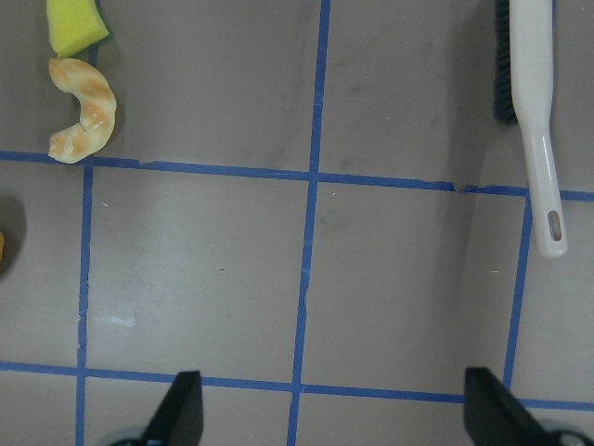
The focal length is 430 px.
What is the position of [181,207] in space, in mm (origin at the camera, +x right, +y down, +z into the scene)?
(-127, -18, 468)

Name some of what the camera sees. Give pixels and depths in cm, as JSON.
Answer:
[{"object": "beige hand brush", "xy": [534, 112], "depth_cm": 40.1}]

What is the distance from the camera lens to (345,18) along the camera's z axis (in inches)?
17.68

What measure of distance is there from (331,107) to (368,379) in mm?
304

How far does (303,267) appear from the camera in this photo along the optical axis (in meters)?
0.47

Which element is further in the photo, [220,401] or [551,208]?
[220,401]

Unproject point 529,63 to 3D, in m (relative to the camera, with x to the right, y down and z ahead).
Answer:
(0.214, -0.149, 0.397)

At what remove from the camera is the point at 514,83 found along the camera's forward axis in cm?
40.5

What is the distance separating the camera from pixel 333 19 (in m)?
0.45

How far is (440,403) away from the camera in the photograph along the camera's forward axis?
0.49m

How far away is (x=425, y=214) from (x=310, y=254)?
132mm

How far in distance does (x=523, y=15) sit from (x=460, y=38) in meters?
0.07

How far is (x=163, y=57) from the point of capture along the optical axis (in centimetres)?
45.4

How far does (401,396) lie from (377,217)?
0.674 ft

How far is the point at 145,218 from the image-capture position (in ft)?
1.54

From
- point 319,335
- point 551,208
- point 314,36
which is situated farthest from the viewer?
point 319,335

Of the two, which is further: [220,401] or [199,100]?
[220,401]

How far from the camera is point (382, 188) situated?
0.47m
